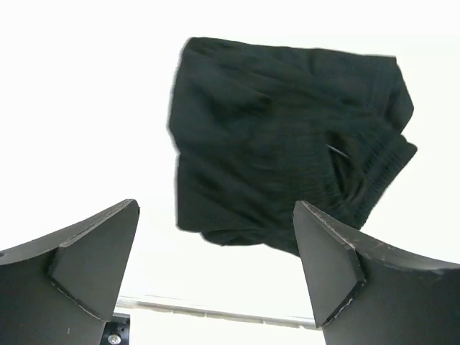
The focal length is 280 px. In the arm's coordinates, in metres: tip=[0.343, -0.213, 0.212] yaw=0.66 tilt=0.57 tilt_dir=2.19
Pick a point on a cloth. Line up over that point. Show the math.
Cloth: at (277, 126)
Going straight down, the gripper lands at: (217, 140)
Error right in the picture: about 0.068 m
Error up in the picture: about 0.017 m
Picture right, in the arm's axes = (cos(yaw), sin(yaw)) = (cos(0.66), sin(0.66)) = (0.790, 0.613)
Picture up, in the arm's axes = (-sin(yaw), cos(yaw)) = (-0.613, 0.790)
Move = error right * picture right + error up * picture up = 0.068 * (0.790, 0.613) + 0.017 * (-0.613, 0.790) = (0.043, 0.055) m
Target = tip + move = (0.343, -0.213) + (0.043, 0.055) = (0.386, -0.158) m
Length of the move = sqrt(0.043^2 + 0.055^2) = 0.070 m
Lined up before the move (within 0.02 m)? 0.070 >= 0.02, so no
